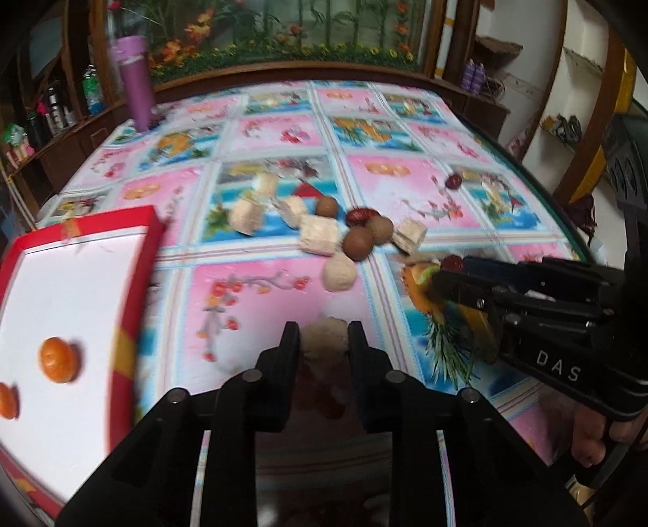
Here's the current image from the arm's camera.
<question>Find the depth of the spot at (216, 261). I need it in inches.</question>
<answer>6.8 inches</answer>
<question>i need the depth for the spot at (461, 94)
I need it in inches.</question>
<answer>39.3 inches</answer>
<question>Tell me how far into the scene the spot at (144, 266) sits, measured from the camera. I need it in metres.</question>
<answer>0.147 metres</answer>
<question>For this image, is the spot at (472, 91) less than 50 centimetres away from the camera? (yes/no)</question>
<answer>No</answer>
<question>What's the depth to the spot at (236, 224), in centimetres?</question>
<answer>17.6 centimetres</answer>
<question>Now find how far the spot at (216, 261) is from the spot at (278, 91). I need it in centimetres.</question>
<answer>45.2 centimetres</answer>
